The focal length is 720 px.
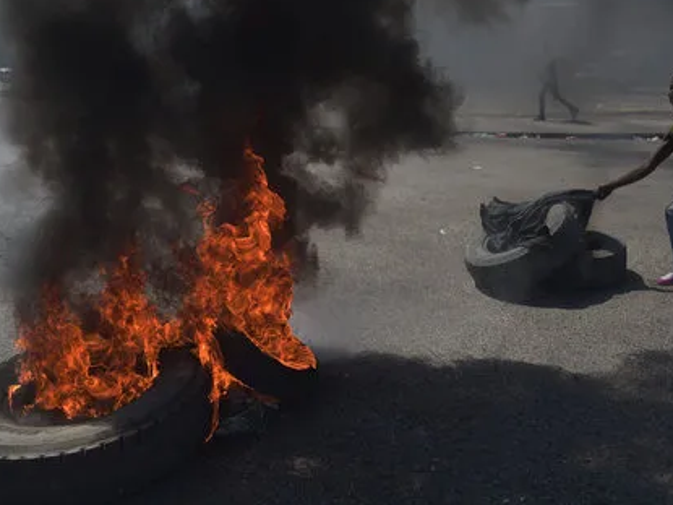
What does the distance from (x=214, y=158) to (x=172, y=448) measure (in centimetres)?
167

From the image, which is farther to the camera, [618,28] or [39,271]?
[618,28]

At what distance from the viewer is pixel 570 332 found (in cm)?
524

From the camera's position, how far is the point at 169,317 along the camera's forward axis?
4.59 meters

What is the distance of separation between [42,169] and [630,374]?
383 centimetres

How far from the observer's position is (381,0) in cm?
458

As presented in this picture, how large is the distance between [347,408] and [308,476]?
0.71 m

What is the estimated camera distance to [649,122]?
1729 cm

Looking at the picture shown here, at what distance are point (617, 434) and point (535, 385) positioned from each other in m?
0.68

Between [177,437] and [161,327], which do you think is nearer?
[177,437]

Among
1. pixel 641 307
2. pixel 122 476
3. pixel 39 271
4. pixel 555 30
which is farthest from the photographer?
pixel 555 30

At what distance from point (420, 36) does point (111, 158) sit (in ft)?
8.65

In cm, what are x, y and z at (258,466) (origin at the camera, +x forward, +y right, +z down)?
(373, -40, 109)

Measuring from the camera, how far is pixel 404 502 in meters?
3.36

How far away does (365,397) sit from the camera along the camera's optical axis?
14.4 feet

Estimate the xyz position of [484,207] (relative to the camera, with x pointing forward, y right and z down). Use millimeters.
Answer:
(6805, 1415, -436)

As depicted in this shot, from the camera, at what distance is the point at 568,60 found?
69.9 feet

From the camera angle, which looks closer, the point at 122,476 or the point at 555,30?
the point at 122,476

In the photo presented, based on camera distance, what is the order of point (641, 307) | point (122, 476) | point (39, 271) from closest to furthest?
point (122, 476), point (39, 271), point (641, 307)

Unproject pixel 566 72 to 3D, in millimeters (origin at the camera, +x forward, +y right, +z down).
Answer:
(22302, 7314, -5717)

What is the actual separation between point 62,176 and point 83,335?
3.00 feet

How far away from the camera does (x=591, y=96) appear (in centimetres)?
2544

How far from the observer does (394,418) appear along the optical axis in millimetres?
4111
